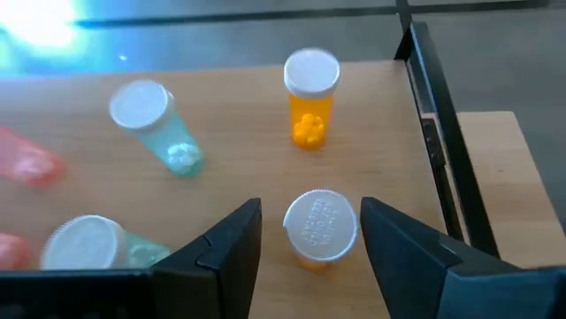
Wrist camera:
> Sideways distance, fingertips to the white ribbed cap at [85, 246]? (Unit: inches)
About 3.4 in to the left.
> depth from camera for the white ribbed cap at [85, 246]
(Unit: inches)
4.1 in.
